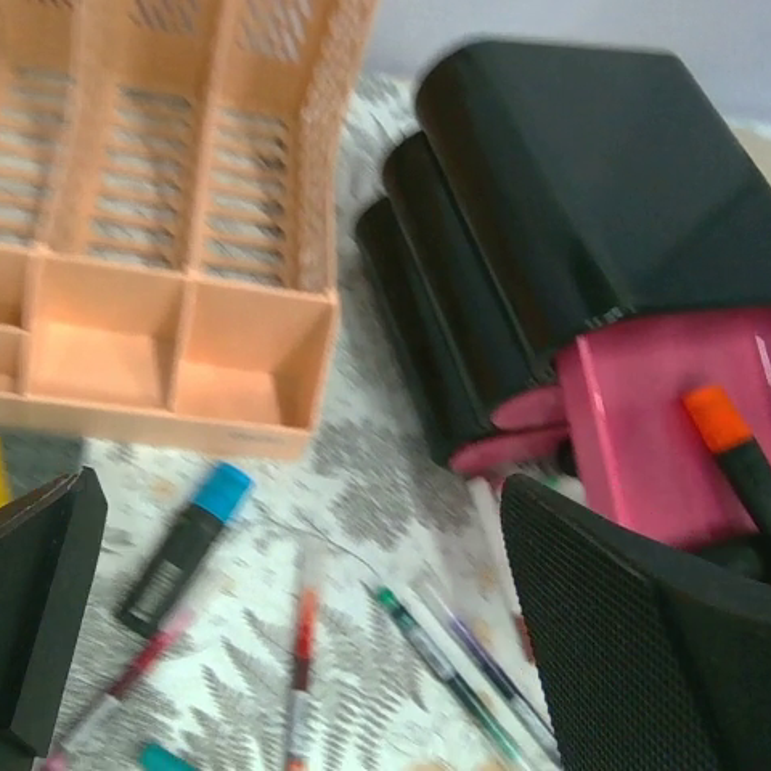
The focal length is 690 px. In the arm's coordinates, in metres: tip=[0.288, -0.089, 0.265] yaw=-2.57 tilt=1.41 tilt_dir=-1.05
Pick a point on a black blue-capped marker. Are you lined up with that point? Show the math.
Black blue-capped marker: at (185, 546)
Spot straight below the gripper: (179, 666)
Offset right in the picture ≈ -0.003 m
Offset up in the picture ≈ 0.059 m
Picture right, in the arm's axes = (cos(yaw), sin(yaw)) = (cos(-2.57), sin(-2.57)) = (-0.841, -0.541)
Picture up, in the arm's axes = (-sin(yaw), cos(yaw)) = (0.541, -0.841)
Move = offset right * picture right + offset up * picture up = -0.003 * (-0.841, -0.541) + 0.059 * (0.541, -0.841) = (0.034, -0.048) m
New position = tip + move = (0.288, -0.089) + (0.034, -0.048) = (0.322, -0.137) m
Length of the move = sqrt(0.034^2 + (-0.048)^2) = 0.059 m
Lined up (within 0.02 m)? 0.059 >= 0.02, so no
